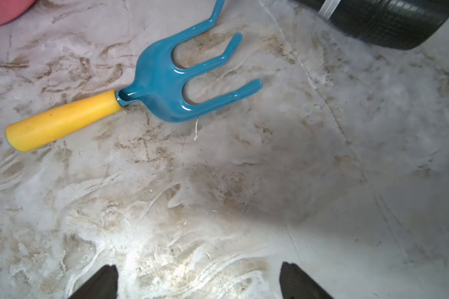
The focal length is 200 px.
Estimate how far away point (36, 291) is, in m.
0.186
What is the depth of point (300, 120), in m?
0.164
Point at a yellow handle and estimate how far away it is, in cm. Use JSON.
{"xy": [39, 130], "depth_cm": 17.0}
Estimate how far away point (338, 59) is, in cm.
16.2
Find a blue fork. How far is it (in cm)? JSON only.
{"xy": [160, 80], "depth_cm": 16.7}
